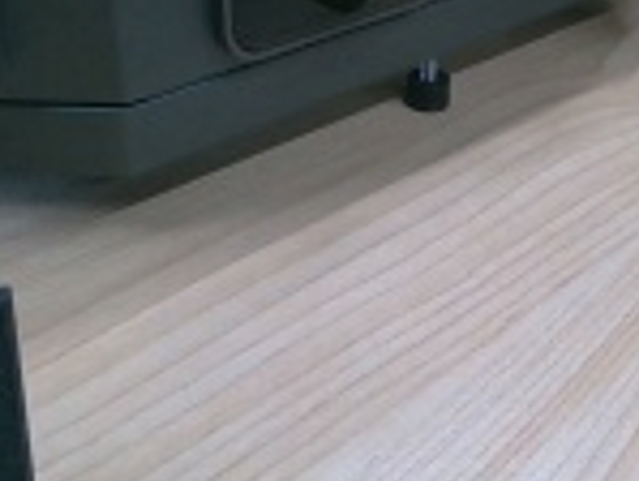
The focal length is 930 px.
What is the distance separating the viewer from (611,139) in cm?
32.6

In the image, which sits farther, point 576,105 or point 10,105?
point 576,105

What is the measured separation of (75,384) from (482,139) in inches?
6.63

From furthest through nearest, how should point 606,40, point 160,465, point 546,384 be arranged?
point 606,40 → point 546,384 → point 160,465

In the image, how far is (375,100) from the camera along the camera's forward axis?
13.26 inches

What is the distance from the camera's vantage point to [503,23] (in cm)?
35.2

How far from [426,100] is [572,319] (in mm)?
116

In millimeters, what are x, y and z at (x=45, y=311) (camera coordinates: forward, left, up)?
(234, 68, -18)

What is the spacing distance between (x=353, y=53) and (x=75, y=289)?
11.7 cm

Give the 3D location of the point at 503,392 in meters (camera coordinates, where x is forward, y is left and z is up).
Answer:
(0.219, -0.044, -0.036)

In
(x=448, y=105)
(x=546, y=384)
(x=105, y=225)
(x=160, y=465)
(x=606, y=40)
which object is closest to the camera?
(x=160, y=465)

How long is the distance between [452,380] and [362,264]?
0.163 ft

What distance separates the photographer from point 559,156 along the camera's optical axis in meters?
0.31

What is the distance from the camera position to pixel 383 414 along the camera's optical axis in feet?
0.69

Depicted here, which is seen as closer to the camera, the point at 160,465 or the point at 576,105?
the point at 160,465

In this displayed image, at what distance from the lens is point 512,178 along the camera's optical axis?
30.0 cm

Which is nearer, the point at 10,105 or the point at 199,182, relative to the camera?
the point at 10,105

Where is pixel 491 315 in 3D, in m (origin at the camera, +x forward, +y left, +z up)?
(0.243, -0.045, -0.020)

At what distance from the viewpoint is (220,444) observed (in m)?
0.20

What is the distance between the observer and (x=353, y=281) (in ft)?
0.82

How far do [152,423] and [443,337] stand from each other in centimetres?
7.6

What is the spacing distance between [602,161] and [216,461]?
18.0 cm

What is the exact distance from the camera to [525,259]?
26.4cm
